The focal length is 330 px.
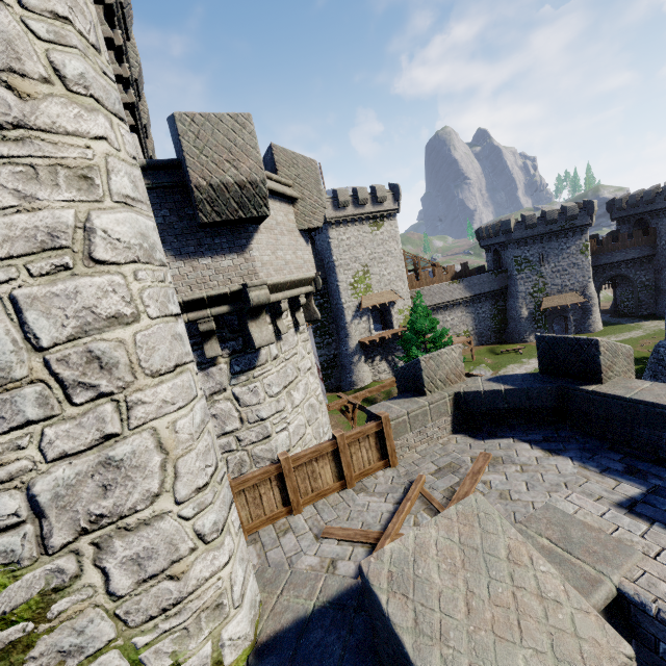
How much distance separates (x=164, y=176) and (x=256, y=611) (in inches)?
265

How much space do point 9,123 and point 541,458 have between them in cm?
853

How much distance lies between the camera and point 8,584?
2.24 metres

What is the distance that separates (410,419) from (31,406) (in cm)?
673

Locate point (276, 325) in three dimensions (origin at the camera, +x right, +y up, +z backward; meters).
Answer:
(-1.39, 0.19, -8.18)

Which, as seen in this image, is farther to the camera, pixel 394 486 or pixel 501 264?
pixel 501 264

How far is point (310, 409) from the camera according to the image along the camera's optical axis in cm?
948

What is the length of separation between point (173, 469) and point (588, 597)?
12.6ft

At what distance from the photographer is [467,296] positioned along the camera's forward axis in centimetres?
4659

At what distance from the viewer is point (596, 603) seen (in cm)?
297

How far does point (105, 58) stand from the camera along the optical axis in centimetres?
272

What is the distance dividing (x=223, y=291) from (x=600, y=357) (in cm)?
776

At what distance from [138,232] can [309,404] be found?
7423 mm

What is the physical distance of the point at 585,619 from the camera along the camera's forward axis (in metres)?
2.33

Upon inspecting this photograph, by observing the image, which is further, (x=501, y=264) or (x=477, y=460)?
(x=501, y=264)

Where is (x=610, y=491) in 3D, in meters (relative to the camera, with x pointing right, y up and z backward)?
(4.53, -2.59, -5.44)

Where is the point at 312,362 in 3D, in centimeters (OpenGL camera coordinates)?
(-61, -89, -1002)

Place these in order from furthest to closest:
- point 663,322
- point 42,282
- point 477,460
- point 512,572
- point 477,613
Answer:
point 663,322
point 477,460
point 512,572
point 477,613
point 42,282

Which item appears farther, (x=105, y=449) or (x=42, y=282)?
(x=105, y=449)

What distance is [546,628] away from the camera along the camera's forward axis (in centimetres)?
230

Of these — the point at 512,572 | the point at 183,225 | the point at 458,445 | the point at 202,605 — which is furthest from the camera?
the point at 458,445

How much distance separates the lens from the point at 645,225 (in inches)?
1890

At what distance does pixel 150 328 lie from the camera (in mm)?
2623
